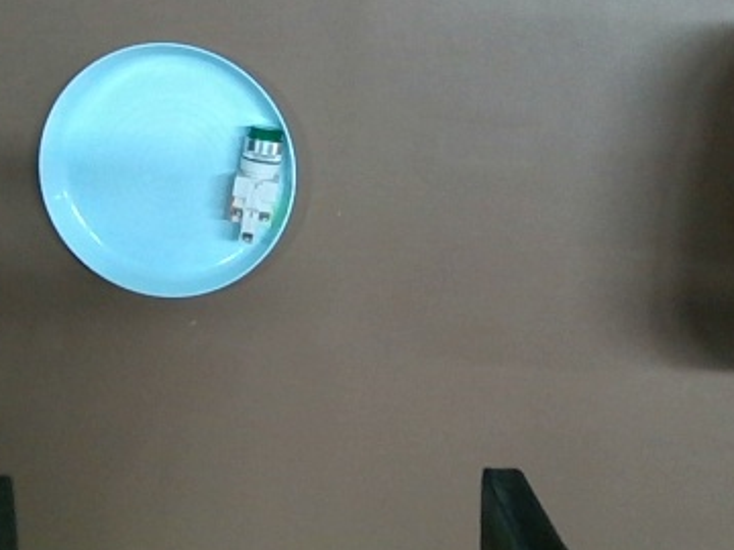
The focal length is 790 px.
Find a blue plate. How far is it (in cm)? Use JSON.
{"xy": [143, 133], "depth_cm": 57.5}
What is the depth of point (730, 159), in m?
0.563
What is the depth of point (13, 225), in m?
0.595
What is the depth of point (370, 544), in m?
0.637
